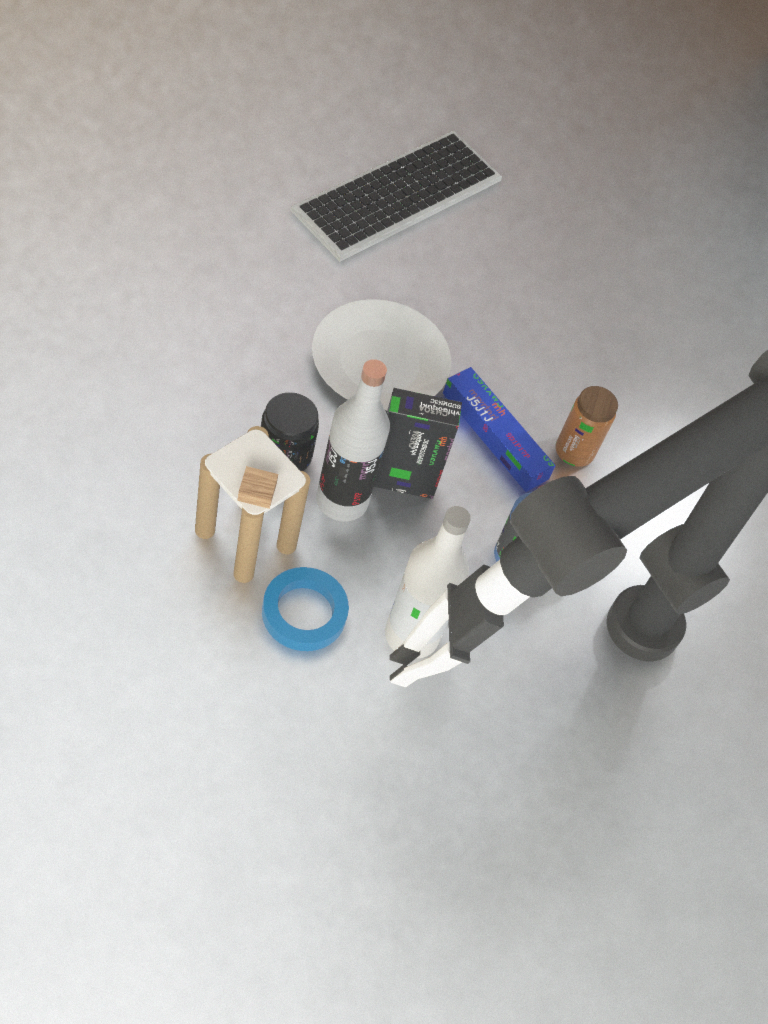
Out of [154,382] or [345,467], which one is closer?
[345,467]

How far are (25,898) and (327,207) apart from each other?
3.896 ft

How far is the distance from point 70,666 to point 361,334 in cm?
70.0

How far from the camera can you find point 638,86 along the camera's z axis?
2.520 metres

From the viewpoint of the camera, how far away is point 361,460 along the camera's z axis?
1.778 meters

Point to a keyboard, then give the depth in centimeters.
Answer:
[395, 195], 224.2 centimeters

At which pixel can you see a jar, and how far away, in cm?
[587,426], 193.6 cm

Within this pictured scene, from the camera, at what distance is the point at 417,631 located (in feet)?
4.908

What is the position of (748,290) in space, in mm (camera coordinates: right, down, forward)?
(616, -375, 2281)

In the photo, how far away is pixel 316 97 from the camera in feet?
7.753

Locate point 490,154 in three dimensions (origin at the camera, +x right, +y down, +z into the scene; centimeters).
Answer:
(18.6, -62.5, 235.7)

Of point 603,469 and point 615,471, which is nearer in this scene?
point 615,471

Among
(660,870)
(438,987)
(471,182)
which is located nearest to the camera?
(438,987)

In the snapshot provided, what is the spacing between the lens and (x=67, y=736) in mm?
1674

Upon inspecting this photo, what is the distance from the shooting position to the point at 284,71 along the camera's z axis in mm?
2386

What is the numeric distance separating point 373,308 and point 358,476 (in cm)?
39.8

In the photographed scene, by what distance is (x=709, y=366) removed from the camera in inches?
85.62

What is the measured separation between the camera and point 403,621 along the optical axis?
1742mm

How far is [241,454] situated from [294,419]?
148 mm
